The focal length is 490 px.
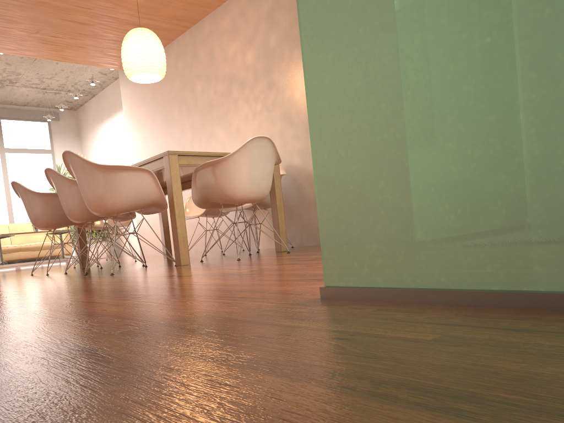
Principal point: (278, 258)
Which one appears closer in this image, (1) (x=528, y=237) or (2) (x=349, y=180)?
(1) (x=528, y=237)

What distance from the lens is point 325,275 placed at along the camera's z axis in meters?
1.16

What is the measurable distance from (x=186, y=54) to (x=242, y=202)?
11.4 ft

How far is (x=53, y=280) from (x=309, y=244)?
8.07 ft

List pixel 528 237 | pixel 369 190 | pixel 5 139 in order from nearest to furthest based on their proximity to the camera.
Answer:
pixel 528 237 → pixel 369 190 → pixel 5 139

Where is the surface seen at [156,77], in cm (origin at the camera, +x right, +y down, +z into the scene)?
(-122, -180, 484)

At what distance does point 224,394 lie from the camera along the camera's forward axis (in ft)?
1.73

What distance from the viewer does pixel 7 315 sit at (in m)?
1.48

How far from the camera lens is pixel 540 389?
1.47 feet

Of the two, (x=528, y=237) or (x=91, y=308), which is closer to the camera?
(x=528, y=237)

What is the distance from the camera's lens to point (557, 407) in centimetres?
40

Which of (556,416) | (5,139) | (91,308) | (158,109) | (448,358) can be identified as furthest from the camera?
(5,139)

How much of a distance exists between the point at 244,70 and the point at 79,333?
16.0 ft

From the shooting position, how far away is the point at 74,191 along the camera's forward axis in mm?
3817

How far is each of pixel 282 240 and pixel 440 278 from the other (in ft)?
9.30

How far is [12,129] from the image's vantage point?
33.6ft

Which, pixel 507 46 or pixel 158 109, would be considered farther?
pixel 158 109

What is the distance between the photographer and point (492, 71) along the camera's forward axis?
32.1 inches

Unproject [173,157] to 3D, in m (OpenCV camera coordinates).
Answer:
(-0.74, -0.71, 3.41)

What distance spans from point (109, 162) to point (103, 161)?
288mm

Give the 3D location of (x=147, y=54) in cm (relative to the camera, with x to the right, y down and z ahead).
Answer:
(-120, -188, 447)

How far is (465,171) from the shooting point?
34.3 inches

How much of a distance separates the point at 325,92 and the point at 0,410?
34.6 inches
